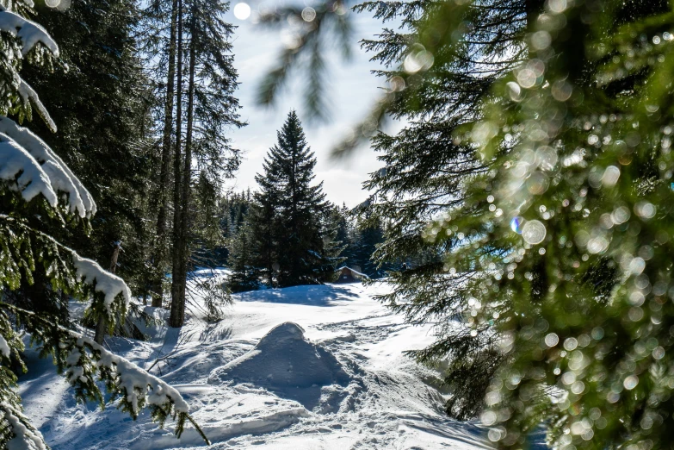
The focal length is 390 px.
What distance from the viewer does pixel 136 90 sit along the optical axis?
390 inches

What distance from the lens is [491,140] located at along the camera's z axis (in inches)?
42.4

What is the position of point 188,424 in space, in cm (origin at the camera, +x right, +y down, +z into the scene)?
(-154, 207, 411)

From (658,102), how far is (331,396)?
5339 mm

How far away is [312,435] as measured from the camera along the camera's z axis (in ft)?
13.4

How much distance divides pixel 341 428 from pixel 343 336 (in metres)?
5.54

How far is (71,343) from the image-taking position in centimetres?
258

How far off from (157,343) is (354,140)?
9607mm

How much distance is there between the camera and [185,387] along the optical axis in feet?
17.7

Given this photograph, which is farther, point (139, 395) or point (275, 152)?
point (275, 152)

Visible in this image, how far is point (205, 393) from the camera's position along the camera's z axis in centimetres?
524

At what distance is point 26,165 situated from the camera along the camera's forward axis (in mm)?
2055

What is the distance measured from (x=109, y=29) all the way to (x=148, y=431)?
836cm

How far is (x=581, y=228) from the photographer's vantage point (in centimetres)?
94

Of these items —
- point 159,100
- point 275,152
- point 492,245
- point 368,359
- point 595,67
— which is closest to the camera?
point 595,67

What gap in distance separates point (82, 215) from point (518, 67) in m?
2.57

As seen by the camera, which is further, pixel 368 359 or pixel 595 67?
pixel 368 359

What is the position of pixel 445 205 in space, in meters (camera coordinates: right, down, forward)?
(1.73, -0.31, 6.29)

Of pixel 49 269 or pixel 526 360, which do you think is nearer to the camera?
pixel 526 360

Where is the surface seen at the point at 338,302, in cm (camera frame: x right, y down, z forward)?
(8, 344, 1764)

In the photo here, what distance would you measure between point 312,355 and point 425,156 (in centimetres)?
369

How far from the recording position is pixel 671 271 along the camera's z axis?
0.68 metres

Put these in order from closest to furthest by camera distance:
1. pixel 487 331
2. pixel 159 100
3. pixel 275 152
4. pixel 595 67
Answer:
pixel 595 67, pixel 487 331, pixel 159 100, pixel 275 152
